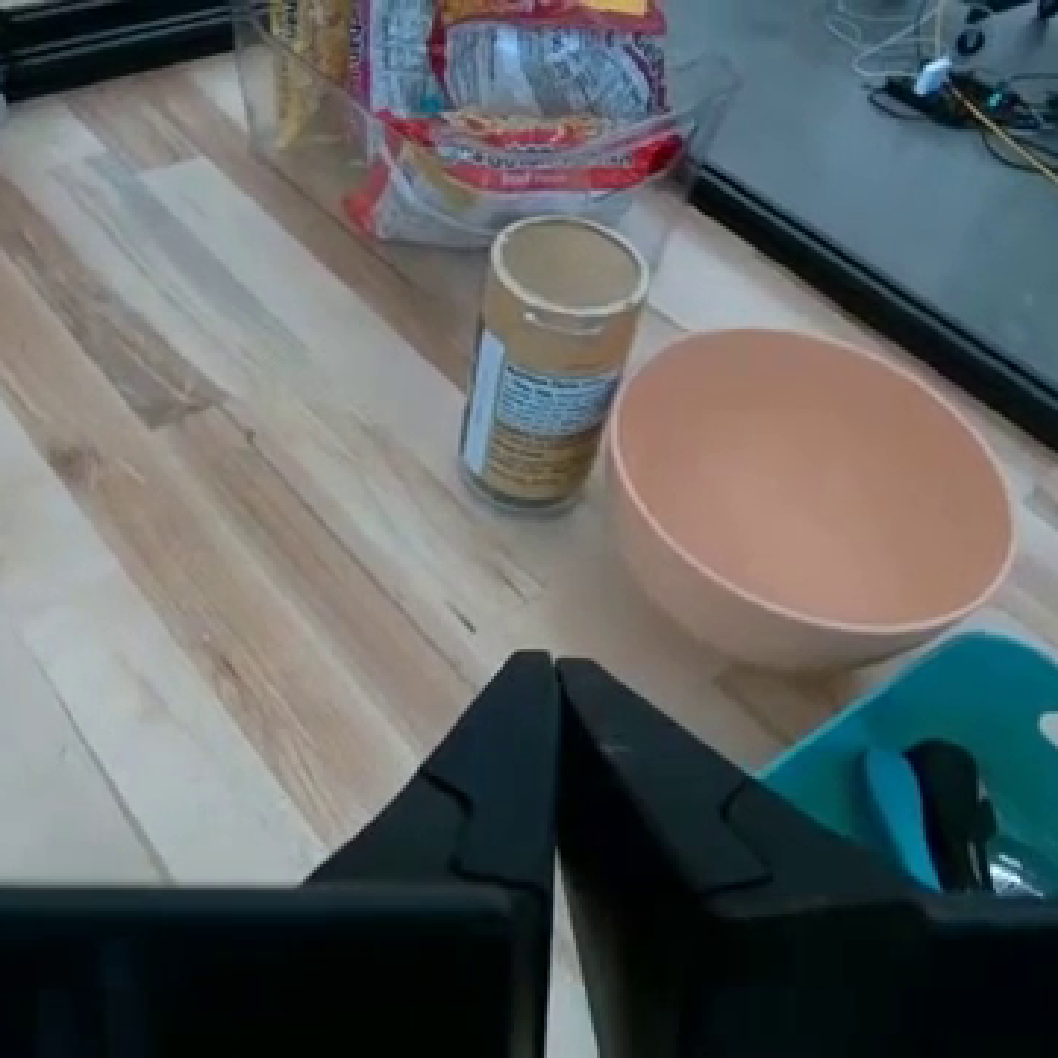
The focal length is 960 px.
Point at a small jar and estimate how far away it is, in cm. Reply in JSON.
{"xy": [548, 360], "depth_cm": 34.0}
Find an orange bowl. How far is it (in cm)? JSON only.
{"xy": [812, 492], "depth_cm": 40.9}
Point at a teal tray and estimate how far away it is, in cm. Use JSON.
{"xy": [1024, 774], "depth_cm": 33.5}
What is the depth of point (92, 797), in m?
0.31
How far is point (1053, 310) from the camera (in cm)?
210.8
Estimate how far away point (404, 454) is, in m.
0.43
